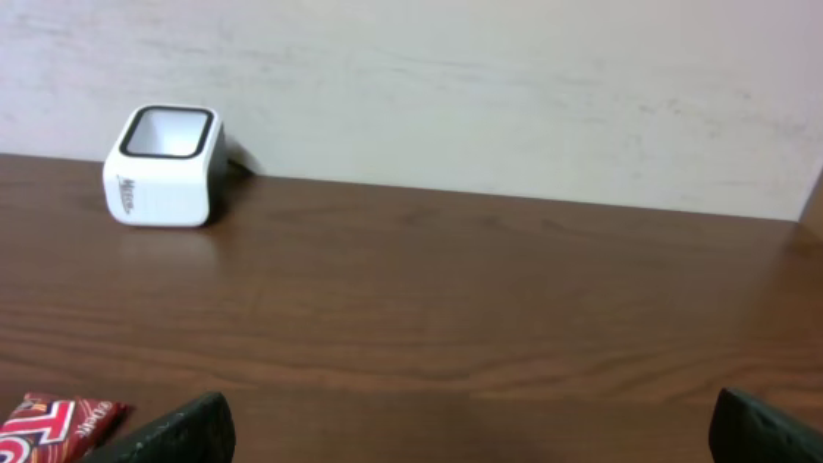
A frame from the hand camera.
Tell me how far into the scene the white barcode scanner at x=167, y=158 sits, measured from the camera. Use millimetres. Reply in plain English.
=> 425 millimetres from the camera.
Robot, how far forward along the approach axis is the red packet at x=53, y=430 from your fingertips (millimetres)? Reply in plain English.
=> Close to 111 millimetres.
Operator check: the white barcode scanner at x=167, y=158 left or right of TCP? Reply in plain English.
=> I'd say left.
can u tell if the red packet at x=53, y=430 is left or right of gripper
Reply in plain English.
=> It's left for the red packet at x=53, y=430.
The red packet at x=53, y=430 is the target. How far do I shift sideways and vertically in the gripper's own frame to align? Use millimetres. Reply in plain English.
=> The gripper should go 211 millimetres to the left and 108 millimetres down.
